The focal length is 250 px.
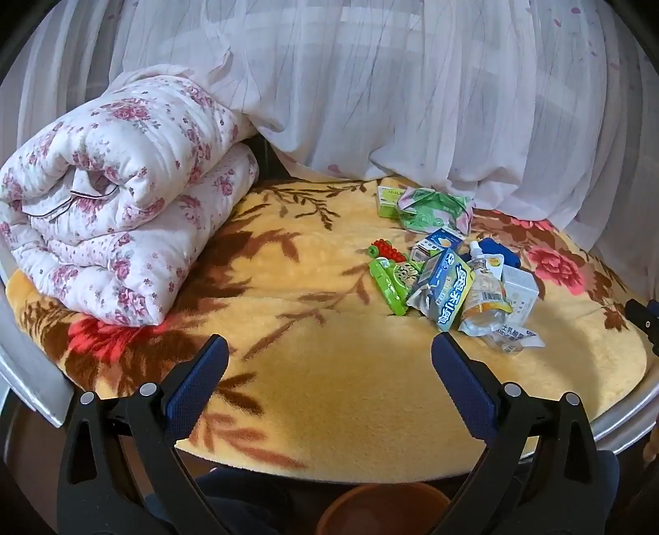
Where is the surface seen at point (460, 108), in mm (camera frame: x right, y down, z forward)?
(317, -392, 468)

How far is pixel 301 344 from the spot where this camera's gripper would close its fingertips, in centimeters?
13.1

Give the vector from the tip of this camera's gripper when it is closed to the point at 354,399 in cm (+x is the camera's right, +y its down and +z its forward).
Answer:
(2.1, 8.1, 7.0)

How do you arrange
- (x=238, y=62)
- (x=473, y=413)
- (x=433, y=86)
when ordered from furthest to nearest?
(x=433, y=86) > (x=238, y=62) > (x=473, y=413)

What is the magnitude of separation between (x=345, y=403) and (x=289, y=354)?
2.96 inches

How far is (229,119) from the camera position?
396 millimetres

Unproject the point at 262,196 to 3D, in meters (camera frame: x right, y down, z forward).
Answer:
(-0.157, -0.164, 0.553)

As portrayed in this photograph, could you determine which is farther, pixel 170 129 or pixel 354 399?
pixel 170 129

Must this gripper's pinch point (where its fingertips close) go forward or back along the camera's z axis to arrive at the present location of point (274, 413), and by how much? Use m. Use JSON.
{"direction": "forward", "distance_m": 0.055}

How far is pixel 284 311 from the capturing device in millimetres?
291

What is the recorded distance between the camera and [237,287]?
34.2 centimetres

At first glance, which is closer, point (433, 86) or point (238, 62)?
point (238, 62)

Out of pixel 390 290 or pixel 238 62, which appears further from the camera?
pixel 238 62

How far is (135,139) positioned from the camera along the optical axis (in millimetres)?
188

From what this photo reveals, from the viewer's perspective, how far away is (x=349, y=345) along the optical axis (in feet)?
0.825

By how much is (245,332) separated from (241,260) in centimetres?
16.3

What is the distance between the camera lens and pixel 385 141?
587 mm

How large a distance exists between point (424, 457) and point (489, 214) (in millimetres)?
641

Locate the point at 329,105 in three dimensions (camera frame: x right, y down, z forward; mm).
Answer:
(-4, -387, 514)

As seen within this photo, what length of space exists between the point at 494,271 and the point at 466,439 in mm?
221

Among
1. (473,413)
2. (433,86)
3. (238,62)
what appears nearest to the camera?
(473,413)

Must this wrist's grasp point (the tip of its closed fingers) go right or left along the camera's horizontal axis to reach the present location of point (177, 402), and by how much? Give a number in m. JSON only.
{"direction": "left", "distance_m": 0.047}

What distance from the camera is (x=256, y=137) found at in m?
0.643

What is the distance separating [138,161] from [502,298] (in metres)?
0.427

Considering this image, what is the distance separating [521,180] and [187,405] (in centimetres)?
78.5

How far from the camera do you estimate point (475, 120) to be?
1.604 feet

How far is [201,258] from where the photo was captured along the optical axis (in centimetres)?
38.5
